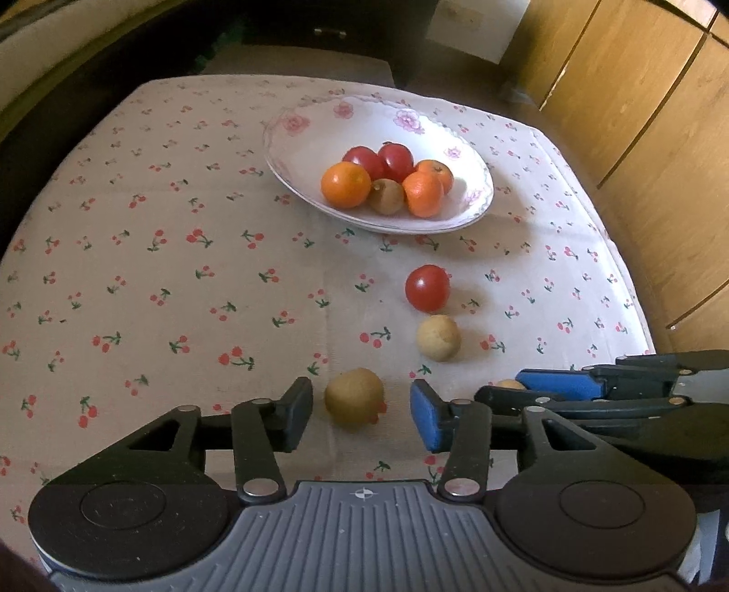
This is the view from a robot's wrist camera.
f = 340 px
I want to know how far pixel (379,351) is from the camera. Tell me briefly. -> The z-distance from the camera to pixel (379,351) is 198 millimetres.
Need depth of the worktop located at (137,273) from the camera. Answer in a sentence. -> The distance from the camera to the worktop located at (137,273) is 182 millimetres.
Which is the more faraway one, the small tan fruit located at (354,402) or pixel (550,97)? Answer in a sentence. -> Of the small tan fruit located at (354,402) and pixel (550,97), the one sitting further away is pixel (550,97).
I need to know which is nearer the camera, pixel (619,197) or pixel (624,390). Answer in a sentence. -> Comparing how far pixel (619,197) and pixel (624,390) are from the camera, the nearer is pixel (624,390).
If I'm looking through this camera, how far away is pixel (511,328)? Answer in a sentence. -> The estimated depth of pixel (511,328) from the camera is 230 millimetres.
